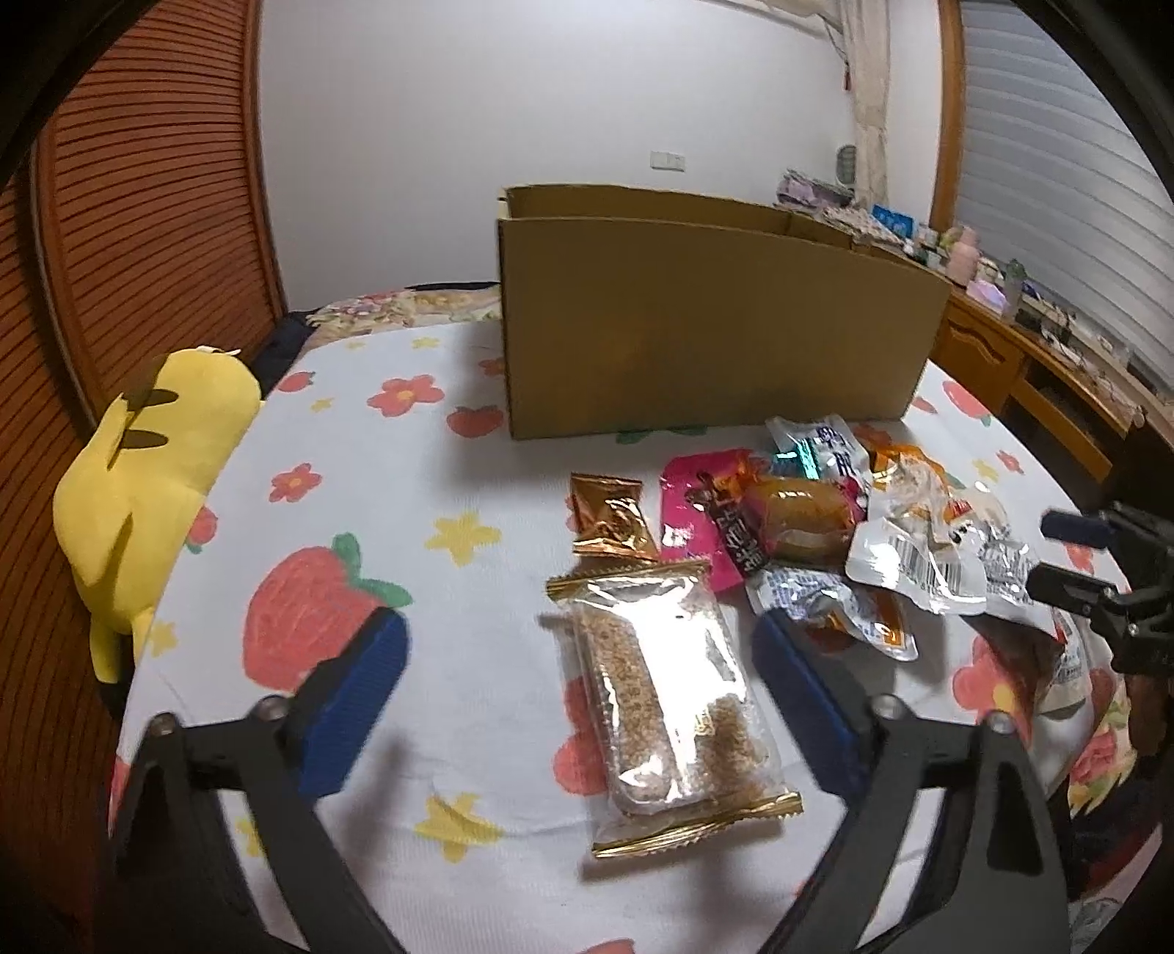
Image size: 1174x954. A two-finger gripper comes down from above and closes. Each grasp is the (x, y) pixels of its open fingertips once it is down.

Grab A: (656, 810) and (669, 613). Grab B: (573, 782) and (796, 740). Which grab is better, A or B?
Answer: B

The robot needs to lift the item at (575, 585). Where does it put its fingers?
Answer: [[553, 722], [762, 680]]

